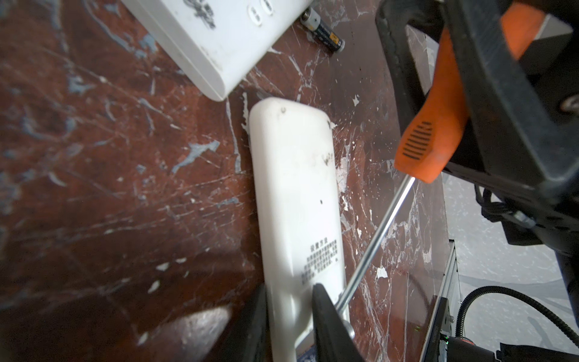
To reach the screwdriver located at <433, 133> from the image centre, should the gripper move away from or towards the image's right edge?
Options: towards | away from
towards
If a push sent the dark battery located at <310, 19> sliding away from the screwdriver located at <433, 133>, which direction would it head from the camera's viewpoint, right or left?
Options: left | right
left
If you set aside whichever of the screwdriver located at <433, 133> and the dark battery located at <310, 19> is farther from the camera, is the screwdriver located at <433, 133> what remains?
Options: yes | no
yes
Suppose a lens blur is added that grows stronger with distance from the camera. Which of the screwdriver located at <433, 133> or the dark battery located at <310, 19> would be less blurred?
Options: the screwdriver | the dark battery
the screwdriver
